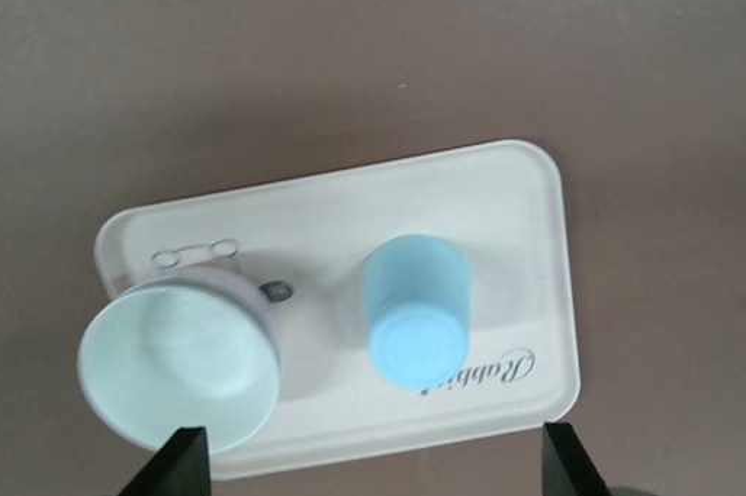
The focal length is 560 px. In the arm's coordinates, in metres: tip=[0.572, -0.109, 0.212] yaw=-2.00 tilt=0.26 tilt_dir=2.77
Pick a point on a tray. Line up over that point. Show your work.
Tray: at (366, 422)
Going straight down, the gripper lands at: (392, 202)
Gap right in the image ≈ -0.025 m
Gap up in the image ≈ -0.174 m
Image right, in the arm's axes = (cos(yaw), sin(yaw)) = (cos(-2.00), sin(-2.00)) = (-0.416, -0.909)
Image up, in the arm's axes = (-sin(yaw), cos(yaw)) = (0.909, -0.416)
Move = gap right × image right + gap up × image up = -0.025 × (-0.416, -0.909) + (-0.174) × (0.909, -0.416) = (-0.148, 0.095) m
Target = tip + move = (0.572, -0.109) + (-0.148, 0.095) = (0.424, -0.014) m
Distance to move = √((-0.148)² + 0.095²) = 0.176 m
Lined up before the move (within 0.02 m)? 0.176 ≥ 0.02, so no
